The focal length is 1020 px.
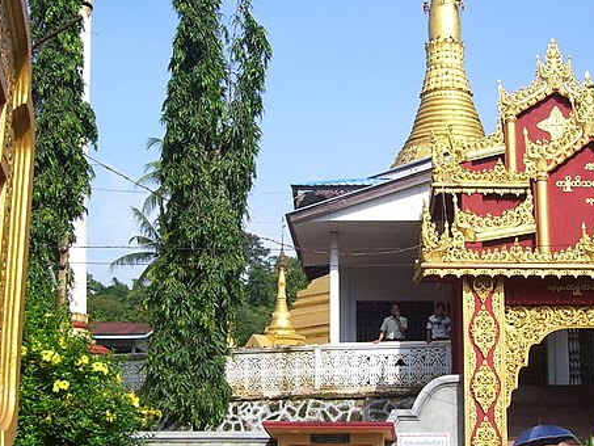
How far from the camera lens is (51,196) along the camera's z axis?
17.1 meters

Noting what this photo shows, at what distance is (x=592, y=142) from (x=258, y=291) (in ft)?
121

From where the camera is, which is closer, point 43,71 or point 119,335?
point 43,71

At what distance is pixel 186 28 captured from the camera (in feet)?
57.4

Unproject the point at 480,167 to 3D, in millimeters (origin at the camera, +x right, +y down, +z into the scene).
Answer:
(2956, -896, 16289)

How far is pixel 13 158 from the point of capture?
12.6 feet

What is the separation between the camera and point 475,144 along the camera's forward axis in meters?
16.5

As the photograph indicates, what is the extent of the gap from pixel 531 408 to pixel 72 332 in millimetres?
11881

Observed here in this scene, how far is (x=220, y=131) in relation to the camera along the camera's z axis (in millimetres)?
17784

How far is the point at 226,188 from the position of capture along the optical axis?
17.9 m

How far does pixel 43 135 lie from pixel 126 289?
141 feet

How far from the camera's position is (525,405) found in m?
18.7

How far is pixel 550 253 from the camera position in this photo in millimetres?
14850

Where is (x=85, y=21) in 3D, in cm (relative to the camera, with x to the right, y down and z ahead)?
(-411, -392, 2015)

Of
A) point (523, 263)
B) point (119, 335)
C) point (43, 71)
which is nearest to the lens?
point (523, 263)

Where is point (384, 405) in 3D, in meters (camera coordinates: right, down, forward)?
(1.54, 3.20, 17.60)

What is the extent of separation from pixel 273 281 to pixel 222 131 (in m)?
33.4

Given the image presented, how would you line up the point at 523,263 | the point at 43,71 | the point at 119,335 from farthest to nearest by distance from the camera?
the point at 119,335 > the point at 43,71 > the point at 523,263

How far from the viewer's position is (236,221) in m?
17.4

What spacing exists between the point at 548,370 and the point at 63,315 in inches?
607

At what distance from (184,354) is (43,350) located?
8499 mm

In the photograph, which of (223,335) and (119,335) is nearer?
(223,335)
